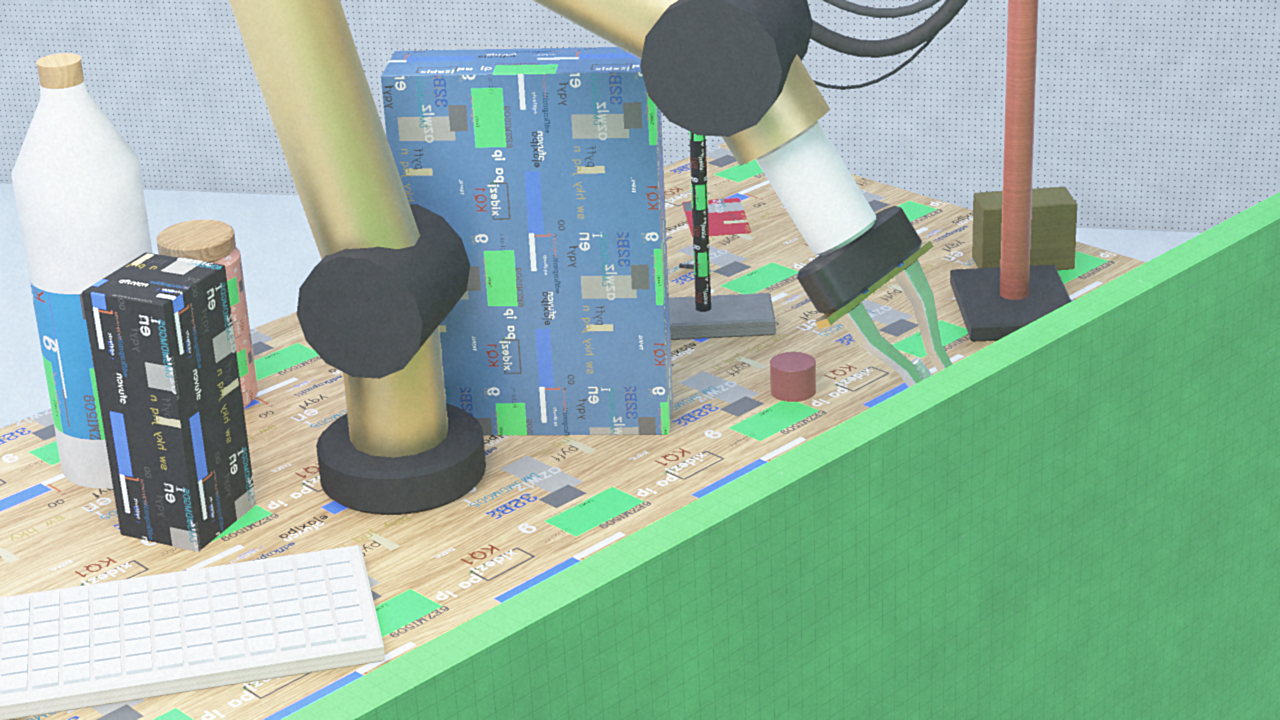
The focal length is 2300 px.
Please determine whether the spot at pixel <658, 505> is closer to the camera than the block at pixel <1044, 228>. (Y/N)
Y
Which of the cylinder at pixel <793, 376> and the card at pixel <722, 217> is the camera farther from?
the card
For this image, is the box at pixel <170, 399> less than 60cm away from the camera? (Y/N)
N
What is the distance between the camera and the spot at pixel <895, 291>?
193cm
